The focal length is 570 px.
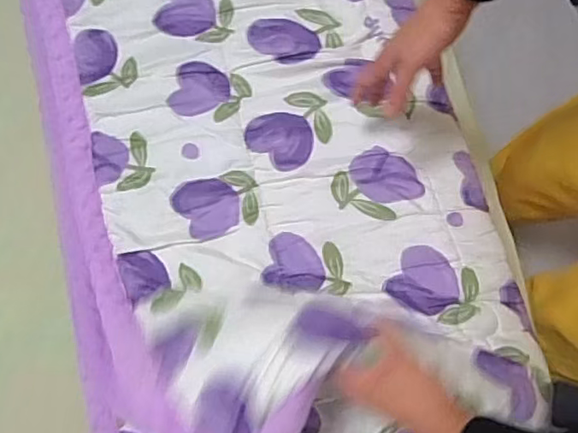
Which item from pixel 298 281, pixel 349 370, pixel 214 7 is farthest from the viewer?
pixel 214 7

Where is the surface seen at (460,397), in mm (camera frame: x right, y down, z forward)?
(156, 164, 519)

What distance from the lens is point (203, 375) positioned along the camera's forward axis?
0.502 metres

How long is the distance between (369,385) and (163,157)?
1.229 feet

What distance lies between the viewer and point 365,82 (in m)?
0.580

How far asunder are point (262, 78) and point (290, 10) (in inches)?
4.12

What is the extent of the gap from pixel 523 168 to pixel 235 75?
424mm

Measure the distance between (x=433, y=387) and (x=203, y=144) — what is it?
390mm

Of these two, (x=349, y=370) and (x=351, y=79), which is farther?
(x=351, y=79)

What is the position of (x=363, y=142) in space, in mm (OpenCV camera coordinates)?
(89, -89, 677)

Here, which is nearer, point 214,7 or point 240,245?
point 240,245

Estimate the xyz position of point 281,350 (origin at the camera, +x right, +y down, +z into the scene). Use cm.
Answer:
(-0.6, 11.1, 47.3)

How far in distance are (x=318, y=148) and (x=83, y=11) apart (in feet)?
1.183

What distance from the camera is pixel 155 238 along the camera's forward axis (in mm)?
670

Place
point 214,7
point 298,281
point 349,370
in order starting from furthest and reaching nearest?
point 214,7 → point 298,281 → point 349,370

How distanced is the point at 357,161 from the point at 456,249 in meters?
0.151

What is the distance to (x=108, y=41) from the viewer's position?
28.70 inches

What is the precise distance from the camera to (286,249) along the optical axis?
661 mm

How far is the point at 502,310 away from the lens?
2.060 feet

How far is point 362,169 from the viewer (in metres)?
0.669

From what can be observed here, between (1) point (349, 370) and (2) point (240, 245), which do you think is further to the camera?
(2) point (240, 245)

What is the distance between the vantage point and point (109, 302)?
657 millimetres

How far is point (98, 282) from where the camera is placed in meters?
0.666
